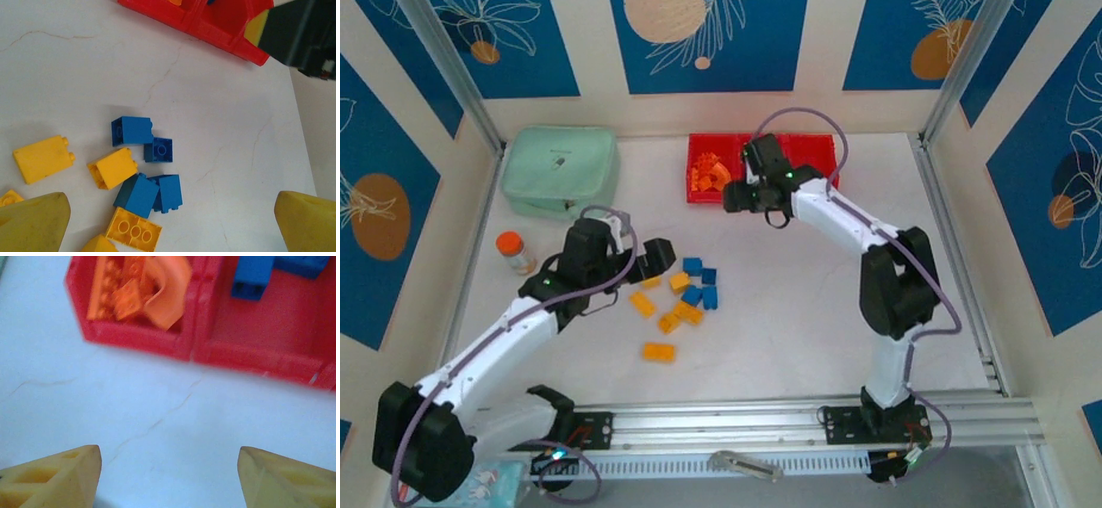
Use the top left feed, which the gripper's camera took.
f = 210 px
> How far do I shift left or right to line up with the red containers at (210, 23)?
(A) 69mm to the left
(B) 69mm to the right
B
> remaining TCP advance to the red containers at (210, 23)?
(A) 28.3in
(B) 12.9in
B
